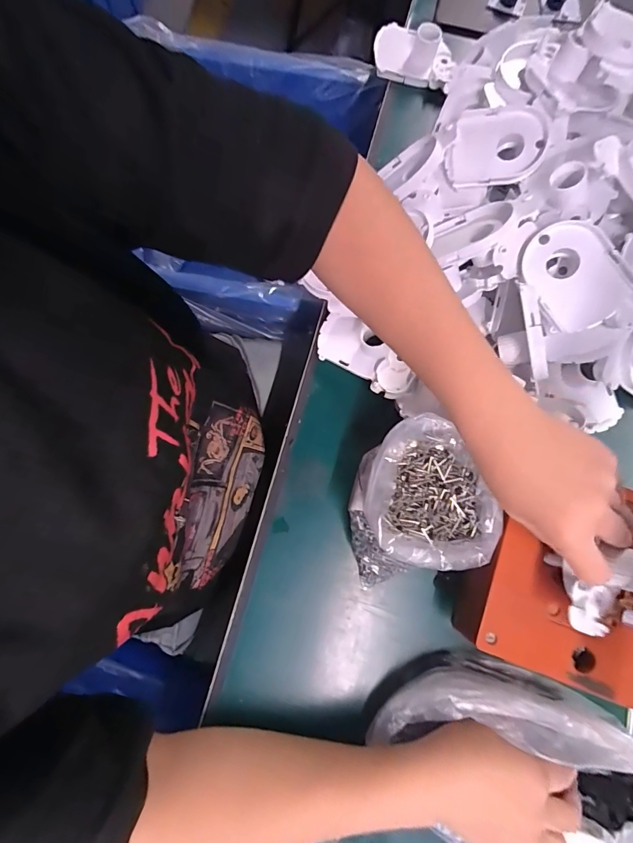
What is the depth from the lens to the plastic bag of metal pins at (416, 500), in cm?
33.6
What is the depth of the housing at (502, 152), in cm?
38.4
